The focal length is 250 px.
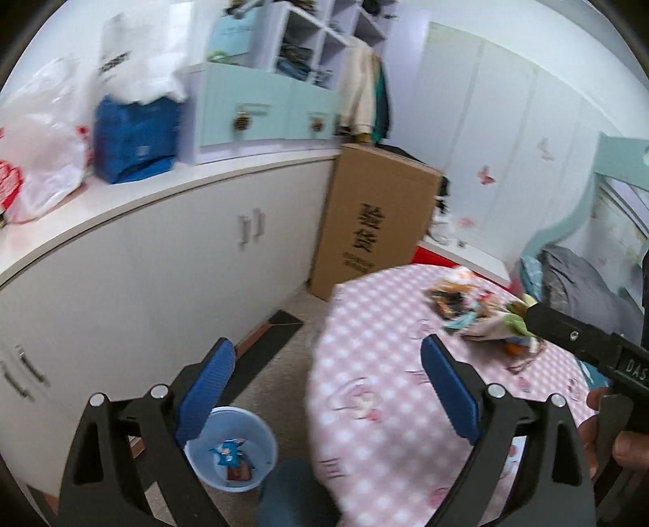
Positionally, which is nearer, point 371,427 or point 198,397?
point 198,397

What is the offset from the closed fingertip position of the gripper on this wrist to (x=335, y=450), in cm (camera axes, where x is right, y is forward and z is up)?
(0.9, 5.1, -12.6)

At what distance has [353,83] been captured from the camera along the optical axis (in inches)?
36.41

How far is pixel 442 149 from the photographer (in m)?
1.340

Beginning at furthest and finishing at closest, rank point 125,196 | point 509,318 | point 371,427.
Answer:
point 125,196
point 509,318
point 371,427

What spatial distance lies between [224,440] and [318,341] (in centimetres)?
68.3

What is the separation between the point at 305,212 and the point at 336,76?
2.295ft

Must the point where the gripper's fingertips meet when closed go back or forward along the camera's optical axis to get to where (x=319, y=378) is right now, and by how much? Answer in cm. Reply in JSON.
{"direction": "forward", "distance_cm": 11.4}

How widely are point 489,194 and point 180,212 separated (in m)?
1.673

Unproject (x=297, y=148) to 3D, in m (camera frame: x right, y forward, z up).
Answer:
(-0.114, 0.923, 0.496)

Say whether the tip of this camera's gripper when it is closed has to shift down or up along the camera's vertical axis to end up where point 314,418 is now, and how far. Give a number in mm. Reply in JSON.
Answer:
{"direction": "down", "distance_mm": 105}

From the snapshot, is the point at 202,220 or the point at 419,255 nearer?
the point at 202,220

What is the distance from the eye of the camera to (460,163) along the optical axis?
4.372 feet

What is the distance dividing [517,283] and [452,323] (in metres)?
1.449

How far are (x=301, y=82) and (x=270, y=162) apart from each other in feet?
1.199

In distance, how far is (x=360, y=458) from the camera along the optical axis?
0.580 ft

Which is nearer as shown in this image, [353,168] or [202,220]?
[202,220]

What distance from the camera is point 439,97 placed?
1173 mm

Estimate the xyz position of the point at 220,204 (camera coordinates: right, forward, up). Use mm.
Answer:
(-272, 584, 171)

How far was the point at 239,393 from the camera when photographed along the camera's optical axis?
854mm

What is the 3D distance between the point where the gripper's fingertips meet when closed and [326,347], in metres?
0.160

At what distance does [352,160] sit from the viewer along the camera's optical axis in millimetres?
976

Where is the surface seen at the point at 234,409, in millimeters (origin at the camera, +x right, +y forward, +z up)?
(-247, 566, -373)

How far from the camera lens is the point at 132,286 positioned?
42.3 cm

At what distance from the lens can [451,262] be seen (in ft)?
4.333

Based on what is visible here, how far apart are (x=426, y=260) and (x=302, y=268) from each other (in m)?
0.713

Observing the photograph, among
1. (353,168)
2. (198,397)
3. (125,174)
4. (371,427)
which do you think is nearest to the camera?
(198,397)
